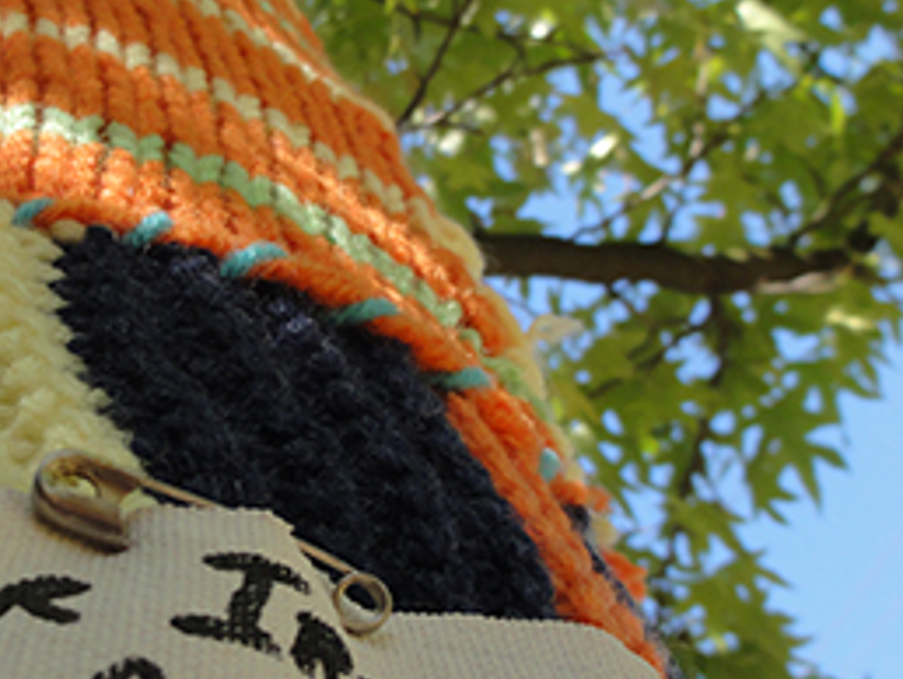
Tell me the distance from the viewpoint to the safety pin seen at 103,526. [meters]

The safety pin seen at 103,526 sits about 0.209 meters away.

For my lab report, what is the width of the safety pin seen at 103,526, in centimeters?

Around 1.3 centimeters across.

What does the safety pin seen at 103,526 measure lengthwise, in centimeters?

Estimated 5.4 centimeters.

